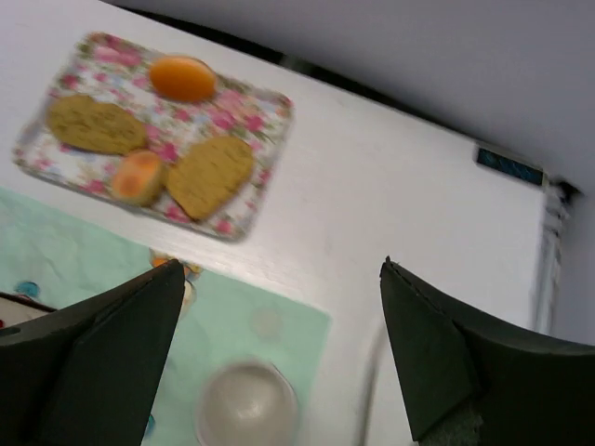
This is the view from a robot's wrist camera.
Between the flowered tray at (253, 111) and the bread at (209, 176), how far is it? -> about 12.0 centimetres
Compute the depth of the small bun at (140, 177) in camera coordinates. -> about 39.3 centimetres
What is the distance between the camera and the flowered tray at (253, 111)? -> about 48.7 centimetres
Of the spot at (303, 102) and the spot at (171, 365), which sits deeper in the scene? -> the spot at (303, 102)
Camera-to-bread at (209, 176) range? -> about 43.1 centimetres
